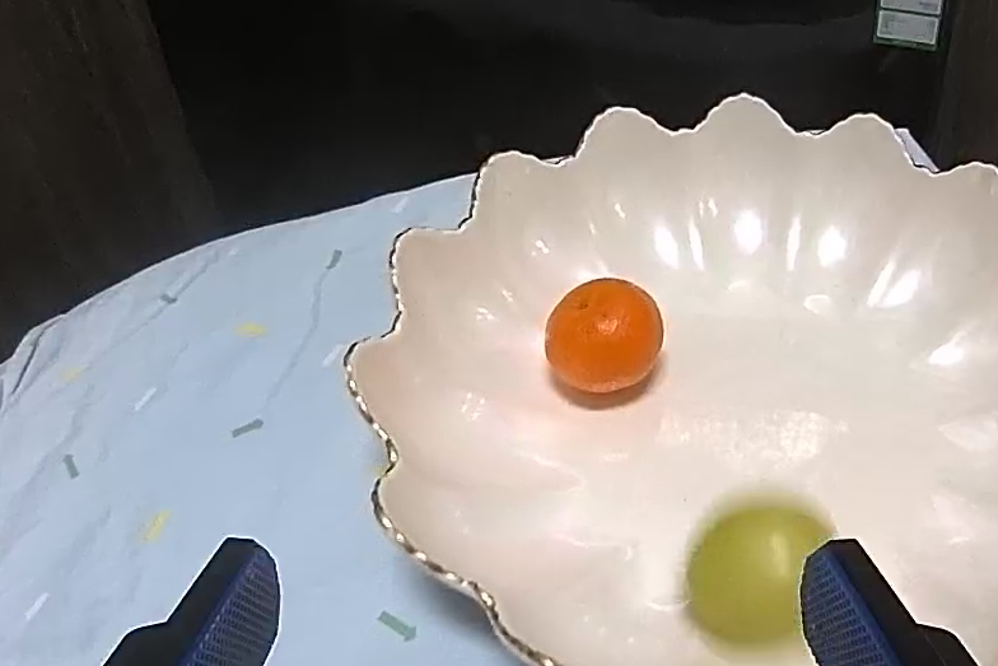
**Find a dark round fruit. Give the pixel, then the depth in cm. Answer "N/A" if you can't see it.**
N/A

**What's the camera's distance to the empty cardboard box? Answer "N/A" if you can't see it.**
N/A

**Find the small mandarin. Give the pixel, then the depth in cm. Answer "N/A" if you can't see it.**
[604, 338], 28.6 centimeters

**Locate a green round fruit with one point. Answer "N/A" if you can't see it.**
[747, 577]

**Do you see a white scalloped bowl anywhere?**
Yep

